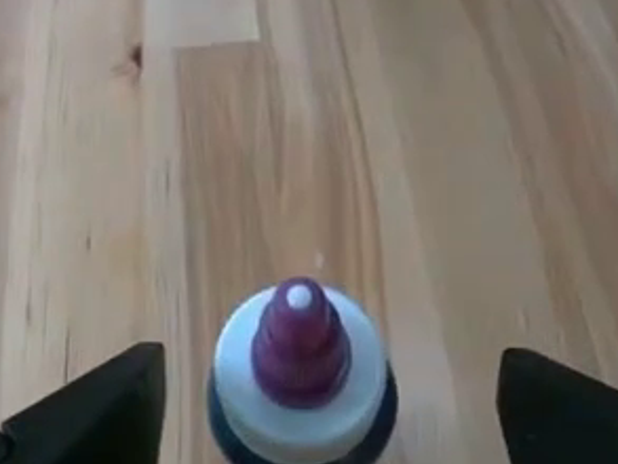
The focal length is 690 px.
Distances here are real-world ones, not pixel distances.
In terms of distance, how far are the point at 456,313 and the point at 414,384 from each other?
27 mm

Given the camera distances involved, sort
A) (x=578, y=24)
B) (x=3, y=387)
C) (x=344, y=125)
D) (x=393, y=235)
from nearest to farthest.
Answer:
(x=3, y=387) → (x=393, y=235) → (x=344, y=125) → (x=578, y=24)

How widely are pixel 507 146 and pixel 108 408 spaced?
0.191 metres

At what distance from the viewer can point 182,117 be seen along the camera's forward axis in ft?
0.808

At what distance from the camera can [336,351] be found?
0.107 metres

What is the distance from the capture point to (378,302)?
8.34 inches

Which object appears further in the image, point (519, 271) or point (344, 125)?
point (344, 125)

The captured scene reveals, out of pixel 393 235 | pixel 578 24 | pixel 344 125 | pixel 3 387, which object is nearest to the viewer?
pixel 3 387

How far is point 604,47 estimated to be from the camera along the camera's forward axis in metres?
0.259

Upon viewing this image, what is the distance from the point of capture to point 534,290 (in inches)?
8.40

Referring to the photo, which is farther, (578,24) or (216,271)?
(578,24)

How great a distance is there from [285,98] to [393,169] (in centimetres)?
4.8

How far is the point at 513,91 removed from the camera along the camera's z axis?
0.820ft

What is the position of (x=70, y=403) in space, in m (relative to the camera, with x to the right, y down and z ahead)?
(-0.028, 0.020, 0.079)

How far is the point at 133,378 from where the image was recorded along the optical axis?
8.8 cm

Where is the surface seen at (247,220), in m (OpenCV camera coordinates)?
(-0.020, -0.004, 0.226)

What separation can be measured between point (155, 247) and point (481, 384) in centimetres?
11.0

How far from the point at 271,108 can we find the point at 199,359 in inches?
3.77

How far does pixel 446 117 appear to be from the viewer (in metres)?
0.245

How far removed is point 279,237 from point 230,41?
8.7cm

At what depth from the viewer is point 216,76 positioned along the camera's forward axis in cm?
25.5

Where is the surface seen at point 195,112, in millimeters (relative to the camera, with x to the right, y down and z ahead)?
(-41, -43, 247)
